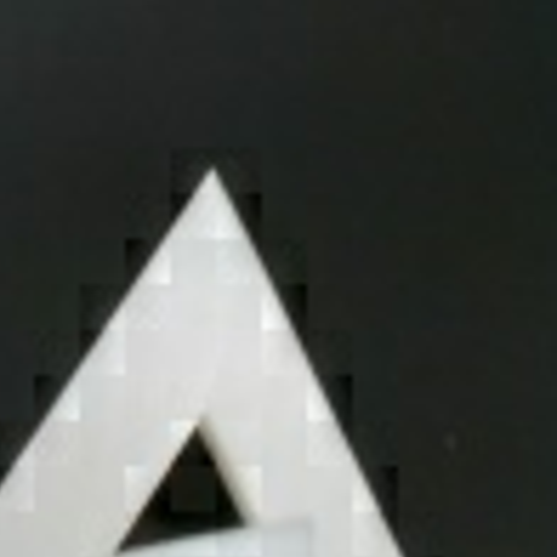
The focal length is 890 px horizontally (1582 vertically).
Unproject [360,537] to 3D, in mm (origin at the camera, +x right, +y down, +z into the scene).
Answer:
(17, 30, 188)

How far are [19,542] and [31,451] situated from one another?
1.0cm

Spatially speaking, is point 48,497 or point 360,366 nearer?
point 48,497

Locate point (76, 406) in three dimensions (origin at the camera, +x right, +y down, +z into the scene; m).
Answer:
(-0.040, 0.014, 0.176)

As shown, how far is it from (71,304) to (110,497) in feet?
0.125

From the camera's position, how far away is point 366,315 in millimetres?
220

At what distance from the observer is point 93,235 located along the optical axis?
0.679 feet

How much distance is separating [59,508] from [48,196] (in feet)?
0.159

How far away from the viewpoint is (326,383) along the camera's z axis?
0.218m

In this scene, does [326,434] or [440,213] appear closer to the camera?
[326,434]

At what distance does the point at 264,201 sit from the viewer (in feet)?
0.709

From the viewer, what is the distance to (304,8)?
0.220 meters

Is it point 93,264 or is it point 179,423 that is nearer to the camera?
point 179,423

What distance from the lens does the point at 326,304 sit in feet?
0.717

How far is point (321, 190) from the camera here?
0.219 meters

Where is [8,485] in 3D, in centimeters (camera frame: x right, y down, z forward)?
(-5.3, 2.3, 17.3)

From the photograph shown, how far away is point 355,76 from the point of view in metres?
0.222

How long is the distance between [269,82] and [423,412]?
5.9 centimetres

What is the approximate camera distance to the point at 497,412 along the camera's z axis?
0.744 feet
